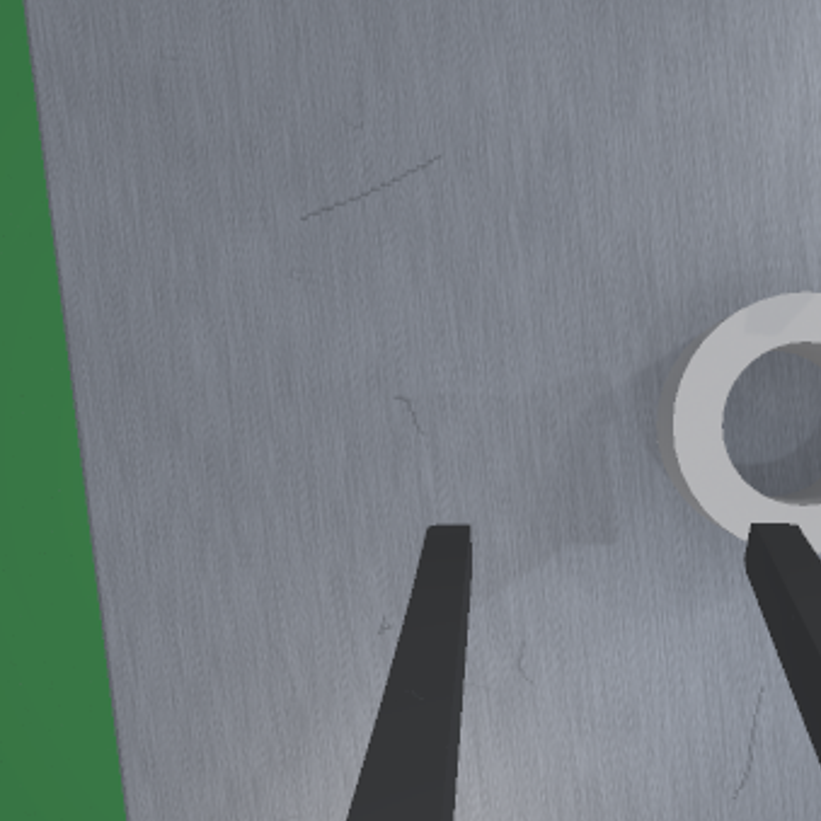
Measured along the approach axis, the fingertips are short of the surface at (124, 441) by 0.061 m.
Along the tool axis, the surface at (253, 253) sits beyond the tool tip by 0.080 m.
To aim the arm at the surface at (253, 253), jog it 0.072 m to the left and 0.019 m up.
